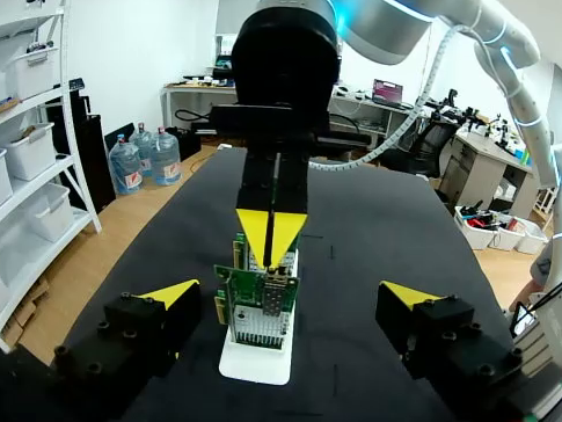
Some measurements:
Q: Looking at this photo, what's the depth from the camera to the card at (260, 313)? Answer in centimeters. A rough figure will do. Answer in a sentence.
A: The camera sees the card at (260, 313) at a depth of 20 centimeters.
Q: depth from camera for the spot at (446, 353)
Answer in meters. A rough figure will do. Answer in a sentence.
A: In camera coordinates, the spot at (446, 353) has a depth of 0.05 meters.
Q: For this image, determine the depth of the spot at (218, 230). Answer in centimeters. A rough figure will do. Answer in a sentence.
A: In camera coordinates, the spot at (218, 230) has a depth of 44 centimeters.
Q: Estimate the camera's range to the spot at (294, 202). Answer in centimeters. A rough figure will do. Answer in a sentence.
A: From where the picture was taken, the spot at (294, 202) is about 16 centimeters away.
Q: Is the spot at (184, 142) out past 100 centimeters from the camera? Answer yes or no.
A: Yes.
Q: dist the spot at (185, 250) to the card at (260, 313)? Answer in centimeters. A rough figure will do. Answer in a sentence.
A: distance from the spot at (185, 250) to the card at (260, 313) is roughly 23 centimeters
